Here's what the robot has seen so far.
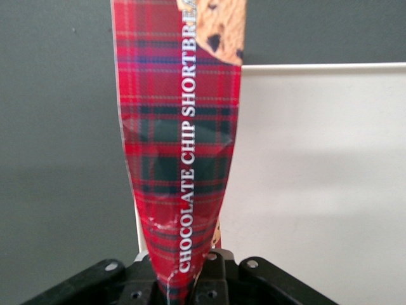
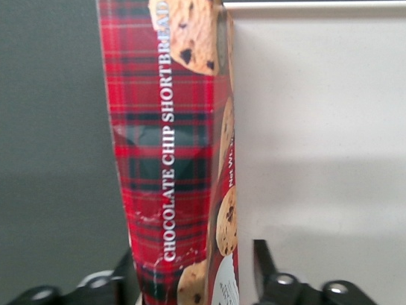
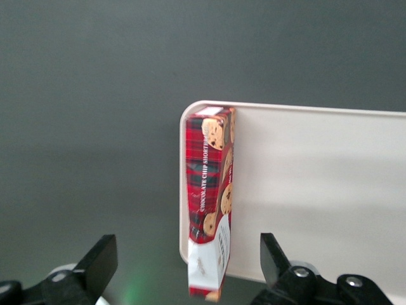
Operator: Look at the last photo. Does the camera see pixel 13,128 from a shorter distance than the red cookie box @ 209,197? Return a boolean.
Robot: False
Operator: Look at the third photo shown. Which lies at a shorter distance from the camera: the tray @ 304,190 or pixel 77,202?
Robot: The tray @ 304,190 is nearer the lens.
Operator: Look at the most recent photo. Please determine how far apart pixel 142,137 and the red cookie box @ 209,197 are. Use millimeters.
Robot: I'd say 153 millimeters.
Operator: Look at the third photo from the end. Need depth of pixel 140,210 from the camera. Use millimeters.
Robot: The camera is 80 millimeters from pixel 140,210.
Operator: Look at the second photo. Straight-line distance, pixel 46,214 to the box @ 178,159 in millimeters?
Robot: 162 millimeters or so.
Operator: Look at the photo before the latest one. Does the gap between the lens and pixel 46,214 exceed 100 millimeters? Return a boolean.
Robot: True
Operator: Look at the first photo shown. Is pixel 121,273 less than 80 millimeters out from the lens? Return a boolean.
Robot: False
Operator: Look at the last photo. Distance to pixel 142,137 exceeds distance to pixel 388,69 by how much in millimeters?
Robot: Around 73 millimeters, I think.
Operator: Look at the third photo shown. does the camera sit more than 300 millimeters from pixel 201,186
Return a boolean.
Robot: False
